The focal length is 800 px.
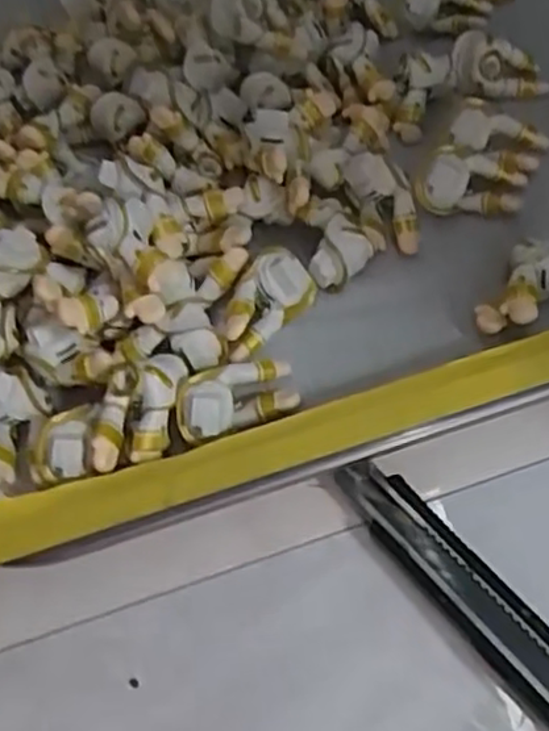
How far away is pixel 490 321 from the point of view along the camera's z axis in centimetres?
21.1

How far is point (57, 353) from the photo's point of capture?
0.732 ft

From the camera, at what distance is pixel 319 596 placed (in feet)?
0.639

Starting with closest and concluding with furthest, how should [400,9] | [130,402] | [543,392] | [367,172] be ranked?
1. [543,392]
2. [130,402]
3. [367,172]
4. [400,9]

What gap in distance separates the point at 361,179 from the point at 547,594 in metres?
0.127

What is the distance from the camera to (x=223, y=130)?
0.252m

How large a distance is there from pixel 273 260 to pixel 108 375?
0.174ft

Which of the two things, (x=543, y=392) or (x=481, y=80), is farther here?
(x=481, y=80)

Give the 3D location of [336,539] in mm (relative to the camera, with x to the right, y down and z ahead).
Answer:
(16, 44, 200)

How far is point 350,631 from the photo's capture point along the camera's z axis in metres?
0.190

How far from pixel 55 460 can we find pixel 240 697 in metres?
0.073

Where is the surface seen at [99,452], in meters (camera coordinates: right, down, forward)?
(-0.042, 0.021, 0.200)

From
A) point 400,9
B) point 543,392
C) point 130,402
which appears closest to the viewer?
point 543,392

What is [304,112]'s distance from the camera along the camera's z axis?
24.0 cm

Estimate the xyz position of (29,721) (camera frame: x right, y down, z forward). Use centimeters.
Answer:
(-5.5, 8.2, 19.1)

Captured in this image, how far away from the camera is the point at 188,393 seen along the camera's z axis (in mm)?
207

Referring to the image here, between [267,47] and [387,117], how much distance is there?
0.145 feet

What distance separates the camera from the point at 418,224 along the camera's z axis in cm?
23.3

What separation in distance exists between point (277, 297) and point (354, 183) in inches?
1.77

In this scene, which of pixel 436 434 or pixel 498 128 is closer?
pixel 436 434

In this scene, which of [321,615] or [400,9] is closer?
[321,615]

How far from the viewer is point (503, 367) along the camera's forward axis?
192mm
